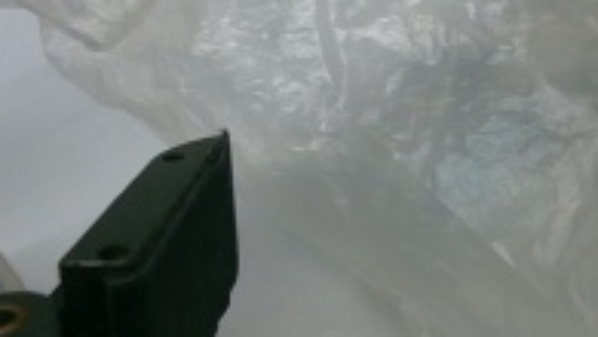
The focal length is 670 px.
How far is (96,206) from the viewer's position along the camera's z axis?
27.9cm

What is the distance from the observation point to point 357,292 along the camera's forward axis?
24.2cm

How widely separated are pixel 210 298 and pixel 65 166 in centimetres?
22.1

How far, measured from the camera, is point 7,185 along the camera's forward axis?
11.49 inches

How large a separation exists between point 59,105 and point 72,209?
6.1 centimetres

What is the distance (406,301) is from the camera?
233 mm

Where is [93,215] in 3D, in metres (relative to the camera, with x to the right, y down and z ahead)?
(-0.080, 0.018, 0.276)

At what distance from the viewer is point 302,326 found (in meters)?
0.237

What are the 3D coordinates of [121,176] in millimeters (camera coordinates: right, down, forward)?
(-72, 3, 287)

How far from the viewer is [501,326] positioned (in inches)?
8.63

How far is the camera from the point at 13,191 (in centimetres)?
29.0

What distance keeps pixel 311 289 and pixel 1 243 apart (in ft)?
0.404

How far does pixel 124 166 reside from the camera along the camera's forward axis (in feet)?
0.951

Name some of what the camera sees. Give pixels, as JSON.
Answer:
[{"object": "bag", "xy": [470, 44]}]
